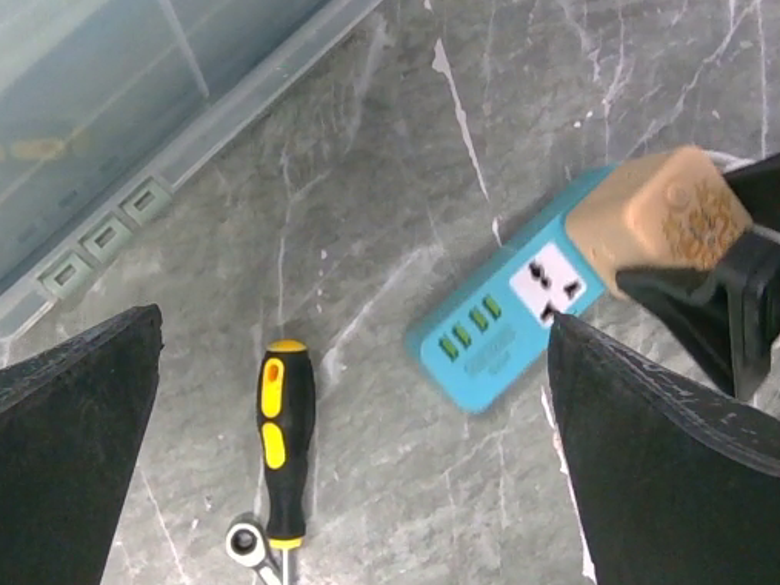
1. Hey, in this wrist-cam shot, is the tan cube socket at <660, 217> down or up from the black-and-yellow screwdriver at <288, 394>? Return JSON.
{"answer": "up"}
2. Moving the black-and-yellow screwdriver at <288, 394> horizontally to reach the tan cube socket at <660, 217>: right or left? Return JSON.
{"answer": "right"}
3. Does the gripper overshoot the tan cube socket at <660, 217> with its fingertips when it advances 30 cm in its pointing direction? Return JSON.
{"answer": true}
